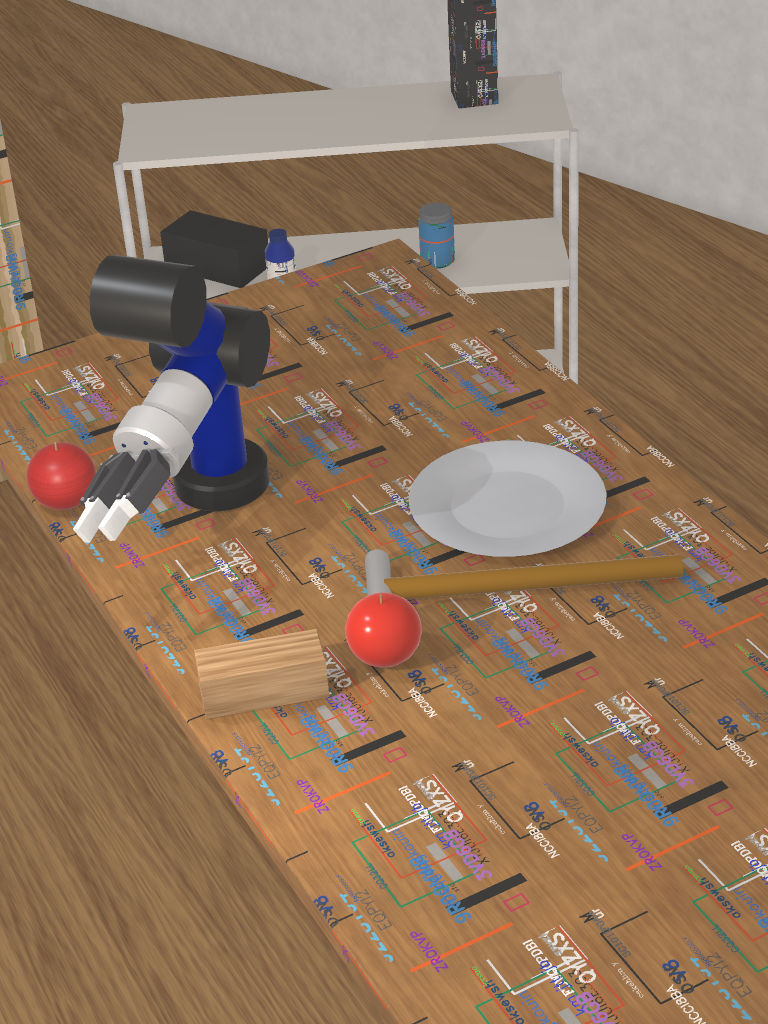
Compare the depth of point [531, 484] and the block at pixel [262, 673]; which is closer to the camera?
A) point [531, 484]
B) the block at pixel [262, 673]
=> B) the block at pixel [262, 673]
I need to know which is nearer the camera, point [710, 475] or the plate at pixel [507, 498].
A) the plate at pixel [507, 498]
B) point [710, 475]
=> A) the plate at pixel [507, 498]
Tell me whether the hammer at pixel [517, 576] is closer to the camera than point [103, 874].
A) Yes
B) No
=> A) Yes
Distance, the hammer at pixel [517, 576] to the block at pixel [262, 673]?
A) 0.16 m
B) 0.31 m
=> B) 0.31 m
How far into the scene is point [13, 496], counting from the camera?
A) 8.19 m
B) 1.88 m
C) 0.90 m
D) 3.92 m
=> D) 3.92 m
